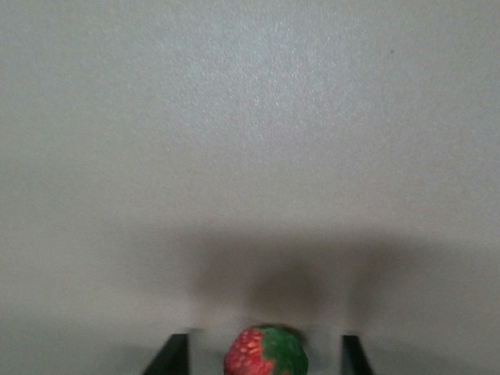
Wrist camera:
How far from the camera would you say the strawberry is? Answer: 5.5 inches
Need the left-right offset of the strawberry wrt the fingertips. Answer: right 0.1 inches
